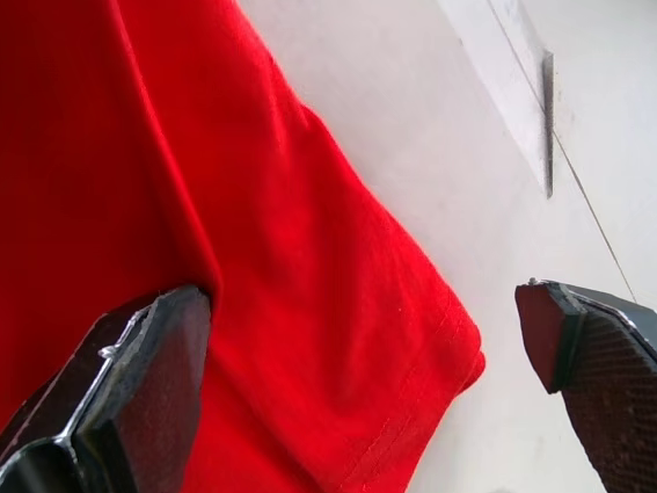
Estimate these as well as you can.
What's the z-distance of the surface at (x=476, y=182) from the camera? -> 19.1 centimeters.
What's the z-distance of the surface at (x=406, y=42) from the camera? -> 17.0 centimeters.
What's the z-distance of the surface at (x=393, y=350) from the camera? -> 13.3 centimeters.
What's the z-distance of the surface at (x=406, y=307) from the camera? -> 13.7 centimeters.
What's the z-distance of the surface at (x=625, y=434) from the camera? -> 6.9 centimeters.
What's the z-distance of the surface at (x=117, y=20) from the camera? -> 8.0 centimeters.
